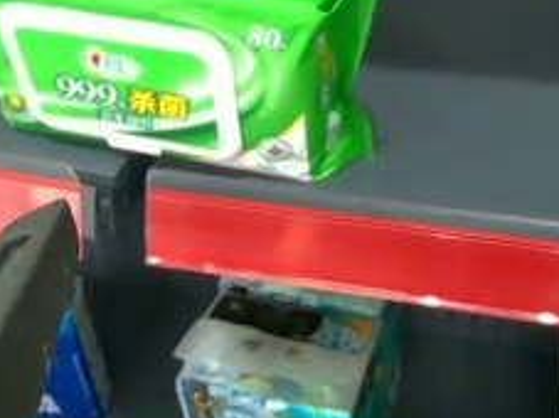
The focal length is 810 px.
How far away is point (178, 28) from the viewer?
35.6 cm

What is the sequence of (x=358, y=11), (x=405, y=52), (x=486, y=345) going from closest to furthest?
1. (x=358, y=11)
2. (x=405, y=52)
3. (x=486, y=345)

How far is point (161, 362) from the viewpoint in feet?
2.734

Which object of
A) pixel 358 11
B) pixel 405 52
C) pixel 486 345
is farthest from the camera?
pixel 486 345

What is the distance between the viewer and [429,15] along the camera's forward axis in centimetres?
54.7

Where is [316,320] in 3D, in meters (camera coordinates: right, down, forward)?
(0.028, 0.085, 0.615)

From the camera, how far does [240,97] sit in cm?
37.0

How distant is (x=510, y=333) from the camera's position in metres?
0.835

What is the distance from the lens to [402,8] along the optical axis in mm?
559

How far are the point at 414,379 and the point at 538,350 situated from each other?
134mm

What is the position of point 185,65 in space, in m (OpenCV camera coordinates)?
(-0.040, -0.062, 0.364)

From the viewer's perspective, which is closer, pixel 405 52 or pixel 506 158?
pixel 506 158

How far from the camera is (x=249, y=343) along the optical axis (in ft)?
1.942

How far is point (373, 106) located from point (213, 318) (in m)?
0.227

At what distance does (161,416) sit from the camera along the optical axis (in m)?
0.781

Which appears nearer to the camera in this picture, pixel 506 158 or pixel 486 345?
pixel 506 158

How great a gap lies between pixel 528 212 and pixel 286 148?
11.7 centimetres

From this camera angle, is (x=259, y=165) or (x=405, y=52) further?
(x=405, y=52)

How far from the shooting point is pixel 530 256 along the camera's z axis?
0.366 m

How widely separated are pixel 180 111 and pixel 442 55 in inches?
7.64

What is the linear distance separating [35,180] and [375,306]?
29.9 centimetres

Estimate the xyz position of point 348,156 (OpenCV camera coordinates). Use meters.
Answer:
(0.035, -0.026, 0.415)

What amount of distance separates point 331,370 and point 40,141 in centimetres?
25.8
